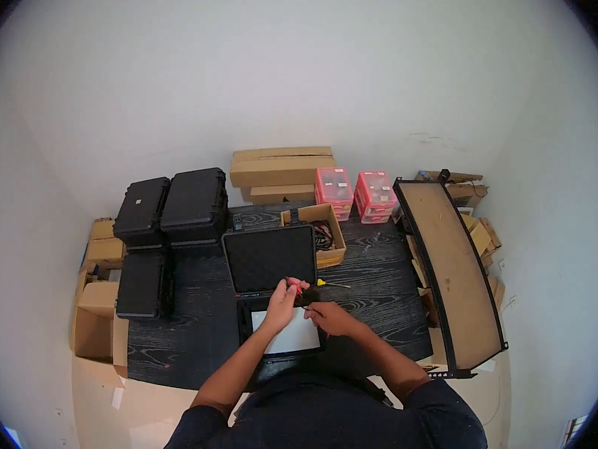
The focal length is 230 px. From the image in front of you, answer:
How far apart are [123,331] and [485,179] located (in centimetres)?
261.2

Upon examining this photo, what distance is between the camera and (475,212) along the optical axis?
64.52 inches

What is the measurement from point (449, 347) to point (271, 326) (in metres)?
0.668

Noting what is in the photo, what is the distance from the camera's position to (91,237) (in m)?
1.389

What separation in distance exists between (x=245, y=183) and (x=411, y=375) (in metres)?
1.172

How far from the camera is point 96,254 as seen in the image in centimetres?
133.1

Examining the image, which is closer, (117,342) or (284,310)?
(284,310)

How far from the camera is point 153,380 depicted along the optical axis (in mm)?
587

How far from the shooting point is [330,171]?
3.371 ft

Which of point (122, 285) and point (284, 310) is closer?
point (284, 310)

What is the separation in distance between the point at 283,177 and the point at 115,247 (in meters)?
1.478

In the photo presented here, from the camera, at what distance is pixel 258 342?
1.476 ft

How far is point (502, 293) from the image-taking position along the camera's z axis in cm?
133.5

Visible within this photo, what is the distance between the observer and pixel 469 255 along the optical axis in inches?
31.73

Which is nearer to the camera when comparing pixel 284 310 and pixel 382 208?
pixel 284 310

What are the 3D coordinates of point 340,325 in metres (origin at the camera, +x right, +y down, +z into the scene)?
(0.098, 0.236, 0.494)

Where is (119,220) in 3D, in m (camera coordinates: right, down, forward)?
(-0.721, -0.015, 0.716)

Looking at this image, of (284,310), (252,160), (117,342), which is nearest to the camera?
(284,310)

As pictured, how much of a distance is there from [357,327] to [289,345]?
0.277 meters

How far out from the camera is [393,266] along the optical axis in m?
0.902

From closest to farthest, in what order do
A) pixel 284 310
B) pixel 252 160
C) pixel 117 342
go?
pixel 284 310 < pixel 117 342 < pixel 252 160

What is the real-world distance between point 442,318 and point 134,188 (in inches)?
52.84

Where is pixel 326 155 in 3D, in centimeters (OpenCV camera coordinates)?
(15.7, -38.9, 125.3)
